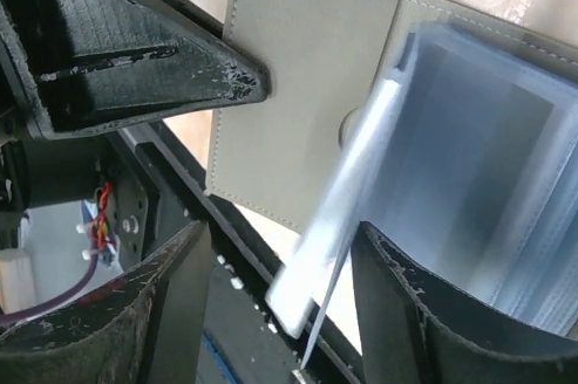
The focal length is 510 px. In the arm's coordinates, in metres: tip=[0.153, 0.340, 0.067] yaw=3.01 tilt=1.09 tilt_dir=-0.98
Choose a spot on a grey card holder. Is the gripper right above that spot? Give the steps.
Grey card holder: at (320, 20)
Where the gripper would land: (324, 222)
Gap right in the image ≈ -0.018 m
Gap up in the image ≈ 0.064 m
Image right, in the arm's axes = (cos(yaw), sin(yaw)) = (cos(3.01), sin(3.01)) = (-0.991, 0.131)
Image up, in the arm's axes = (-sin(yaw), cos(yaw)) = (-0.131, -0.991)
Move = gap right · image right + gap up · image up = -0.018 · (-0.991, 0.131) + 0.064 · (-0.131, -0.991) = (0.009, -0.066) m
New position = tip + move = (0.153, 0.340) + (0.009, -0.066) = (0.162, 0.274) m
Distance to move = √(0.009² + (-0.066)²) = 0.067 m
Lined up (within 0.02 m)? 0.067 ≥ 0.02, so no
